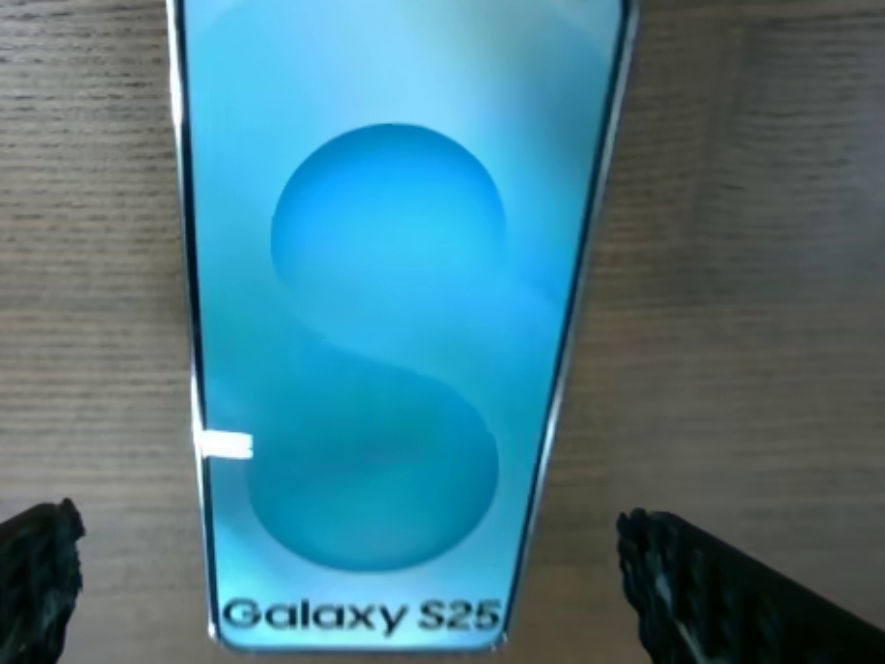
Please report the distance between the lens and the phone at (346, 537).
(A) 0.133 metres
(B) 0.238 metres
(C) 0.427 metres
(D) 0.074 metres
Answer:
(A) 0.133 metres
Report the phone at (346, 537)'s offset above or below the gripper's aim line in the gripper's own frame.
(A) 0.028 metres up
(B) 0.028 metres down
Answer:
(B) 0.028 metres down
